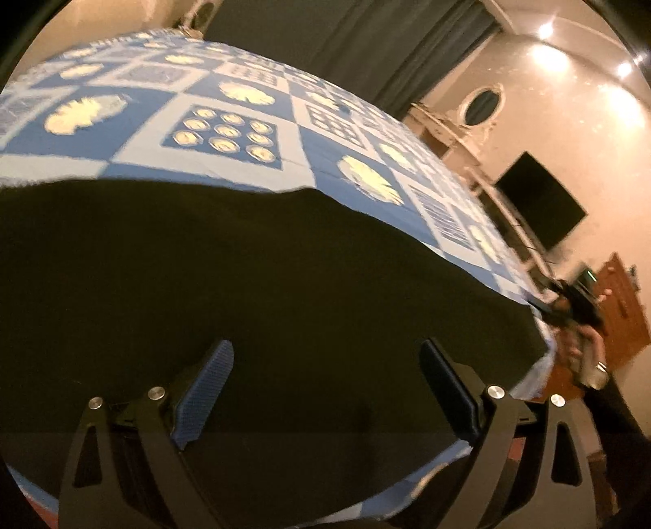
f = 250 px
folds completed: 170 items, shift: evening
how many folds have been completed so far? 170 items have been folded so far.
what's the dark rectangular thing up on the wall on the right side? it's a flat screen tv.
What distance separates the spot at pixel [311, 315] from the camera (meters)? Format: JSON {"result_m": 0.159}
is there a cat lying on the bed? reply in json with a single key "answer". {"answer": "no"}
Depth check: which is nearer the camera, the blue-and-white patchwork bedspread at pixel [228, 134] or the point at pixel [244, 277]? Format: JSON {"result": "point at pixel [244, 277]"}
Quick one: depth of the spot at pixel [409, 152] (meters)? Format: JSON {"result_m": 0.785}
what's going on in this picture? a gripper is held over a large dark cloth spread on a bed with a blue-and-white patchwork cover, in a room with a tv on the wall and a person's hand holding a device at the right.
